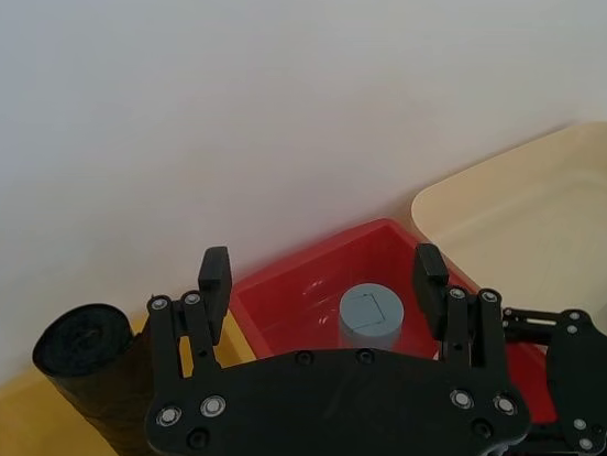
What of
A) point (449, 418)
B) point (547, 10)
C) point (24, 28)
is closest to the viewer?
point (449, 418)

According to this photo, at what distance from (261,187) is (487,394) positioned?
27.4 centimetres

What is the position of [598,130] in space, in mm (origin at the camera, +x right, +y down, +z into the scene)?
(403, -133, 570)

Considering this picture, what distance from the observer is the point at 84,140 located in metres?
0.26

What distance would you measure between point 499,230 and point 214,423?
0.52m

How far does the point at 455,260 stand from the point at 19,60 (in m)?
0.44

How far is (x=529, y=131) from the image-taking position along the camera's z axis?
0.53 meters

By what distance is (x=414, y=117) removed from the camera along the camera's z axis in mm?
409

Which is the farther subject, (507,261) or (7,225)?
(507,261)

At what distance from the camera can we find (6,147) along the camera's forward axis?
0.777 feet

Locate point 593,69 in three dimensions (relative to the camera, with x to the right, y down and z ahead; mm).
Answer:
(361, -197, 518)

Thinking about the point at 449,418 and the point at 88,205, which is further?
the point at 88,205

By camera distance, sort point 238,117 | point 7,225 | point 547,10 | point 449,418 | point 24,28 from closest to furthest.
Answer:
point 449,418 → point 24,28 → point 7,225 → point 238,117 → point 547,10

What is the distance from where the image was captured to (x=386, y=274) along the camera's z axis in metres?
0.46

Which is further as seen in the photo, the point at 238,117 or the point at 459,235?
the point at 459,235

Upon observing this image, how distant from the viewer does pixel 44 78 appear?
0.23 meters

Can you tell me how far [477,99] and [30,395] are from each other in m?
0.47

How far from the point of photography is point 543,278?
19.03 inches

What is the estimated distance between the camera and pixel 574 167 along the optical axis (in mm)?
593

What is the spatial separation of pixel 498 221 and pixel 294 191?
0.31 metres

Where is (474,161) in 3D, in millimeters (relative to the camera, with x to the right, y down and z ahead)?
(203, -79, 505)

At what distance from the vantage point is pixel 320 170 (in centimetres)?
38.2

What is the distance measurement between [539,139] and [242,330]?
1.414 feet
